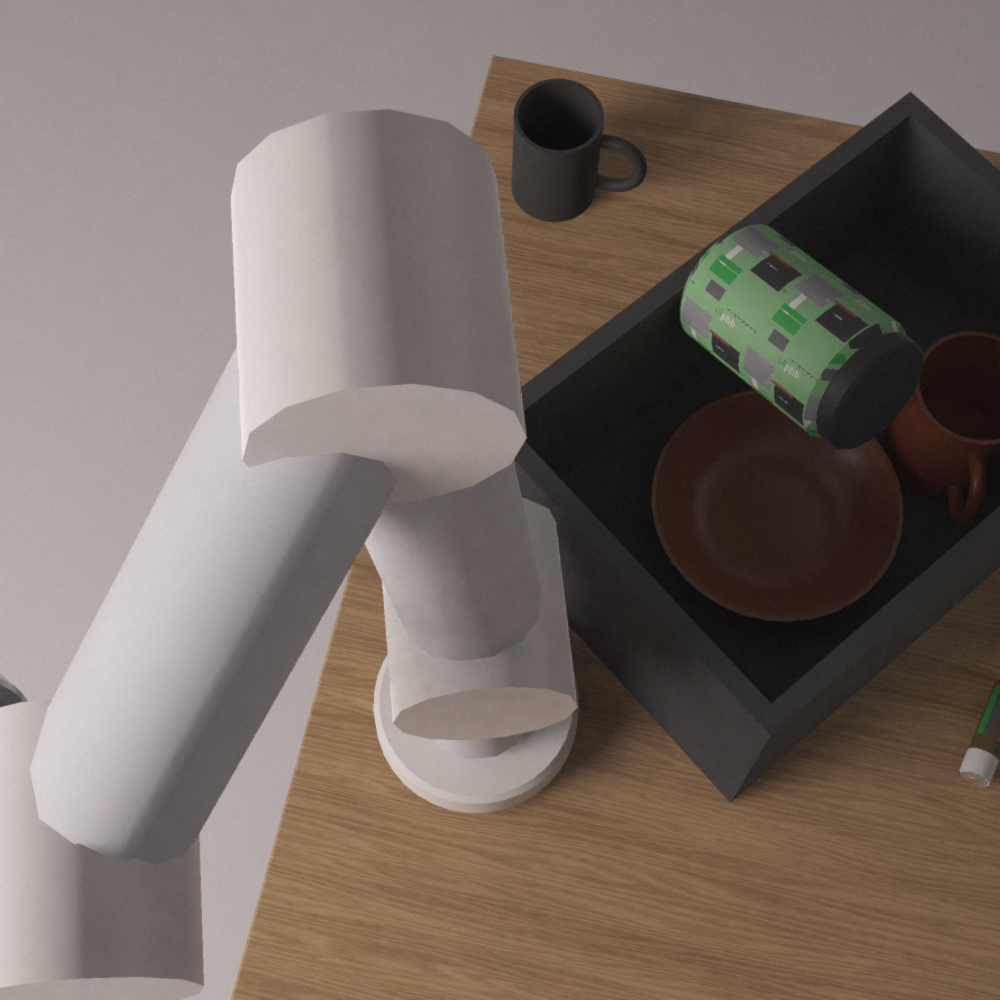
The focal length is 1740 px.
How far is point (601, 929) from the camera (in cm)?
111.6
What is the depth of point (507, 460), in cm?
65.2
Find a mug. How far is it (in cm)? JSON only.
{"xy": [960, 408], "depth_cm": 125.7}
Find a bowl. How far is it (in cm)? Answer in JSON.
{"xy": [774, 511], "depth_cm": 122.3}
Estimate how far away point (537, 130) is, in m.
1.312
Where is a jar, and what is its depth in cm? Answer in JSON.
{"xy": [800, 336], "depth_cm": 104.5}
